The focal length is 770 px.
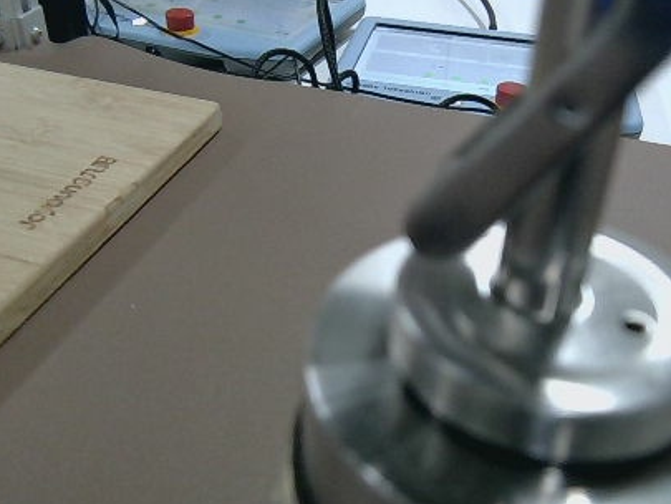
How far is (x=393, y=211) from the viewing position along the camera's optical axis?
0.406 metres

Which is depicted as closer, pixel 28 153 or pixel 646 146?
pixel 28 153

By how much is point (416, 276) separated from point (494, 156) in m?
0.036

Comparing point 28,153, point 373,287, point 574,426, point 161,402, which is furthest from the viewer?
point 28,153

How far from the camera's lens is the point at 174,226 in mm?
388

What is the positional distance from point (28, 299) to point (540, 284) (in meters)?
0.254

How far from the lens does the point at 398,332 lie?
13.5 centimetres

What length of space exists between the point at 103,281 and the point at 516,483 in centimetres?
26.4

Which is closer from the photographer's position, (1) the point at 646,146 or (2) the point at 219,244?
(2) the point at 219,244

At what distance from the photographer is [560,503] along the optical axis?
4.76 inches

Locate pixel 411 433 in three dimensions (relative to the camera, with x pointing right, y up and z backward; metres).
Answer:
(0.013, -0.031, -0.132)

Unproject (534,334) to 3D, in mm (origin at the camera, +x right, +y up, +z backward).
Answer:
(34, -14, -129)

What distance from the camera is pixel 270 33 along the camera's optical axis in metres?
0.811

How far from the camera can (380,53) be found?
79.0 centimetres

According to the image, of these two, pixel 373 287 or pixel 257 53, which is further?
pixel 257 53

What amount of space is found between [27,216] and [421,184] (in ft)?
0.659

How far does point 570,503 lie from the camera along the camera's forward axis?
0.396 feet

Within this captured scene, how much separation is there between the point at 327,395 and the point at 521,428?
0.117 ft

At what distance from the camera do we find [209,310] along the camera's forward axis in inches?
13.23

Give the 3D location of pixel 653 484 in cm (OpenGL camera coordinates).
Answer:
(5.3, -3.9, -12.3)

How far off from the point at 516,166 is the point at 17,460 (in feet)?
0.732

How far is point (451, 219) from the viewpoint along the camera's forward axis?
11.8 cm

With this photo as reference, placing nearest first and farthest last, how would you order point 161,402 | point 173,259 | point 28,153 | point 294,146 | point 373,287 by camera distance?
point 373,287, point 161,402, point 173,259, point 28,153, point 294,146
